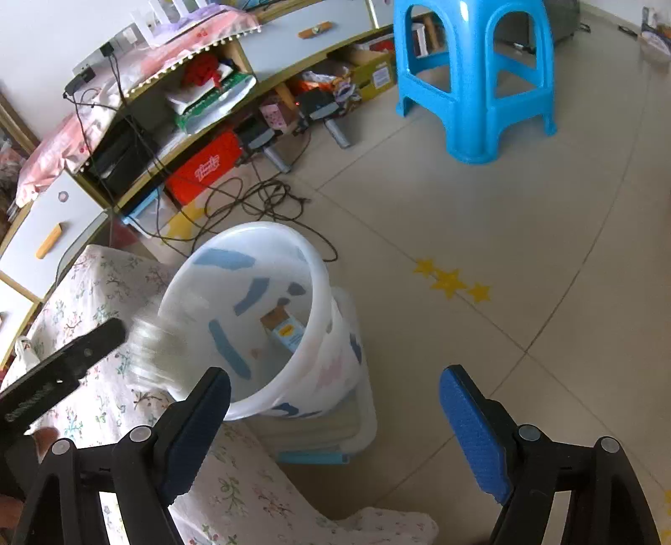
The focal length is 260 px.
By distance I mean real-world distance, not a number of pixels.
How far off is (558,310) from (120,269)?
0.73 m

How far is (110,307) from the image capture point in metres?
0.29

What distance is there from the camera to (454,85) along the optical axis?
53.0 centimetres

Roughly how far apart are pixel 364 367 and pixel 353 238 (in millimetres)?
323

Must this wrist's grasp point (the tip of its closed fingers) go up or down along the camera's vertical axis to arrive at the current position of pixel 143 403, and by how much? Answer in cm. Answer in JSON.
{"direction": "down", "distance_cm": 7.5}

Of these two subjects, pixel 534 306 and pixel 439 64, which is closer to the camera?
pixel 534 306

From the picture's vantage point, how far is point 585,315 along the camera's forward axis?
41.1 cm

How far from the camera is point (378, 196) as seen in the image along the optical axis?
0.67 meters

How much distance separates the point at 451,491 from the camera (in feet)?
1.16

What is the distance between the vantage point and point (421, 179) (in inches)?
26.00

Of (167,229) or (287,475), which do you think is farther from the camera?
(167,229)

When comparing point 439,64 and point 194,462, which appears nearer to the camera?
point 194,462

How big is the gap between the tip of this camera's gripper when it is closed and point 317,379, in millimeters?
138

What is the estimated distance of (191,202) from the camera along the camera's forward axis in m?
0.86

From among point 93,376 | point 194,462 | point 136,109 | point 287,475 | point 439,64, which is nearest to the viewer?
point 194,462

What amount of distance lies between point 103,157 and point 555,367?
1.10 m

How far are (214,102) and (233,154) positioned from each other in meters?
0.21

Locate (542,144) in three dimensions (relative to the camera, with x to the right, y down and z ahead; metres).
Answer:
(0.577, -0.383, 0.625)

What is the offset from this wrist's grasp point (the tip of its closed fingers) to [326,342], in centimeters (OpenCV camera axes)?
(-0.9, 1.1, 10.2)

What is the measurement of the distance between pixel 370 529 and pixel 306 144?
0.93 meters

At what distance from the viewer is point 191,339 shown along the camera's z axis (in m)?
0.30

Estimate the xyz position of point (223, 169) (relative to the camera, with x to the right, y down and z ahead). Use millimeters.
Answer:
(-363, -359, 864)

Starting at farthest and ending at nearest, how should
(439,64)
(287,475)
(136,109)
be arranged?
(439,64)
(136,109)
(287,475)

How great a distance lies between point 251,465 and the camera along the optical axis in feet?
0.79

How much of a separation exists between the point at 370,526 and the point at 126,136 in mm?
952

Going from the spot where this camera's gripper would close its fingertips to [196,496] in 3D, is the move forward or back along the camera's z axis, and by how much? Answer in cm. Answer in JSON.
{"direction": "forward", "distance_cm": 3.7}

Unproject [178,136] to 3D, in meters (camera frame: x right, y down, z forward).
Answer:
(-0.448, -0.413, 0.693)
